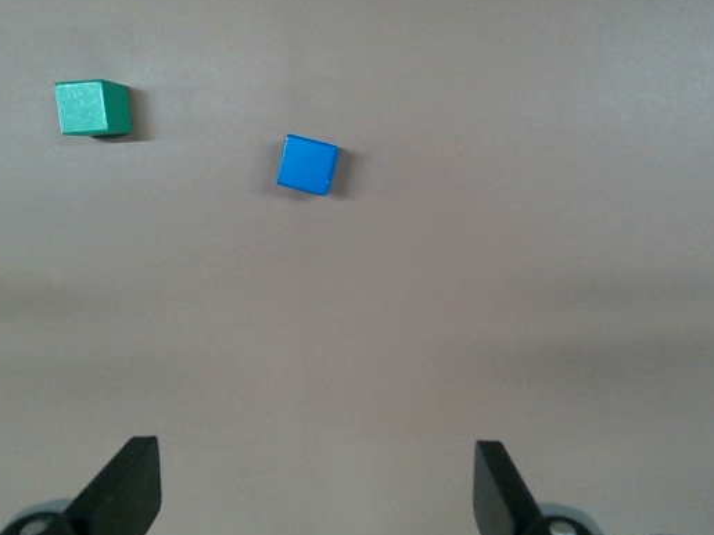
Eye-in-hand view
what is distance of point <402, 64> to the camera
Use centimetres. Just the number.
53.7
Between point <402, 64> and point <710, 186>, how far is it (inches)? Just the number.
13.4
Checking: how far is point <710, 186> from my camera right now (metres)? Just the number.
0.543
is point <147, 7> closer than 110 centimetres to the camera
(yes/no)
Yes
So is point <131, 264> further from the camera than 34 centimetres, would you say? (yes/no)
Yes
